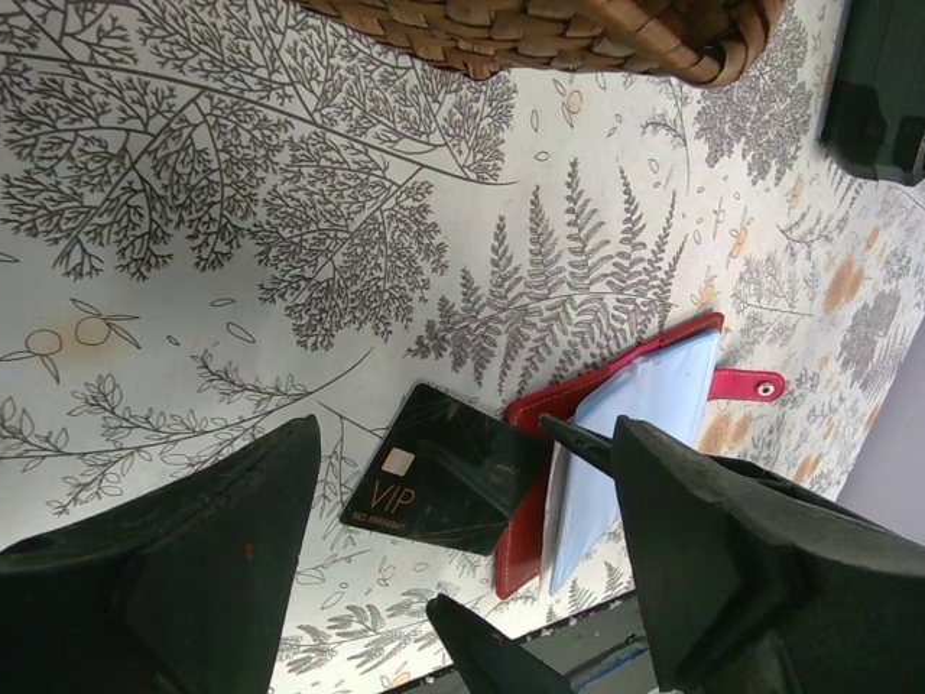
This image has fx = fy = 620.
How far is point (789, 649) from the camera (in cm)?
6.7
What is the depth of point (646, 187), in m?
0.251
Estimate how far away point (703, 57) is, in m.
0.107
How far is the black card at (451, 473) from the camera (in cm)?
22.7
